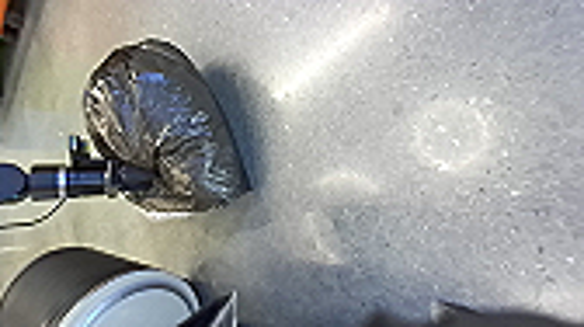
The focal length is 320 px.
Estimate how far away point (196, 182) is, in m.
0.517
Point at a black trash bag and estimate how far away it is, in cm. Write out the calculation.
Pixel: (158, 130)
Edge pixels: (118, 49), (199, 211)
Size in pixels = √((199 − 118)² + (211 − 49)²) = 181 px
Real size ≈ 30.0 cm
Depth = focal length × real size / size in pixels = 320 × 30.0 / 181 = 53.0 cm
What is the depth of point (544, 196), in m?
0.327
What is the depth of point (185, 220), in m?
0.724
